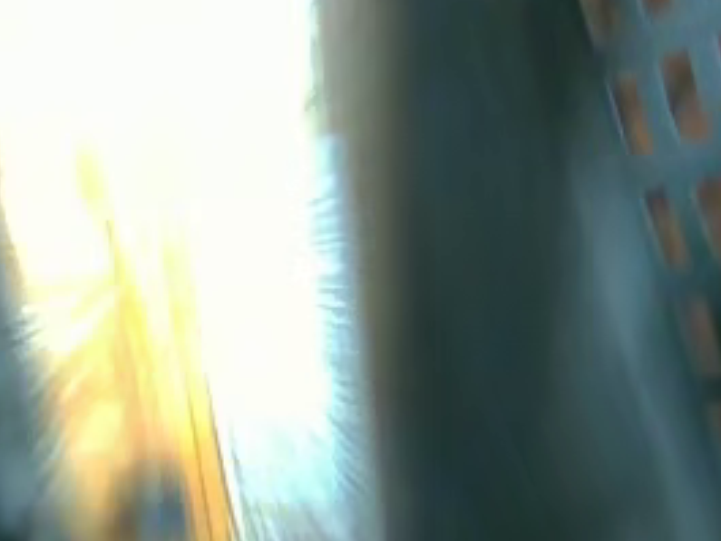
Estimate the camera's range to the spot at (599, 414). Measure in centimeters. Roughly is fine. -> 31 cm
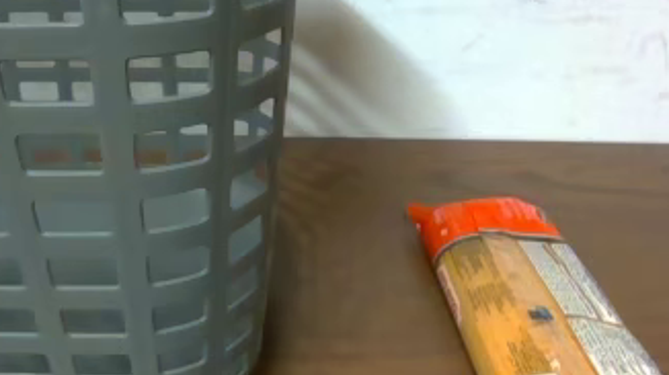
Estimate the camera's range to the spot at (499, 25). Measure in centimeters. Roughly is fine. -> 59 cm
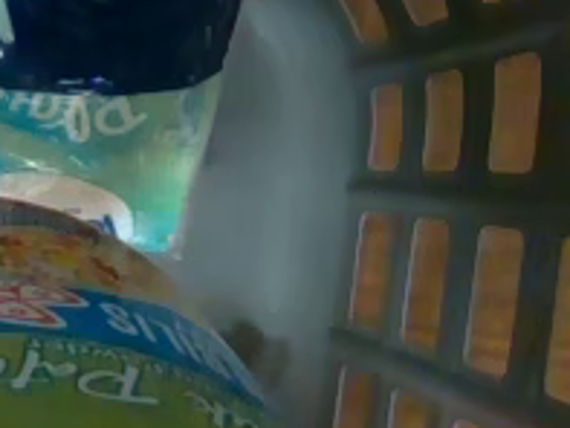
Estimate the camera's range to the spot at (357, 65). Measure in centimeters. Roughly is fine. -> 23 cm
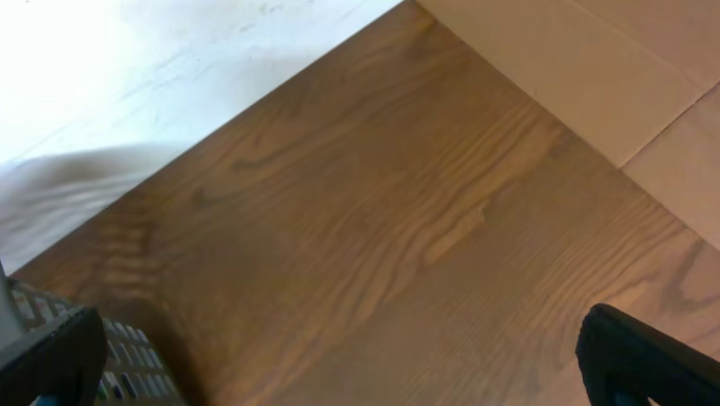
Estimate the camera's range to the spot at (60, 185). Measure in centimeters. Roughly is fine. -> 51 cm
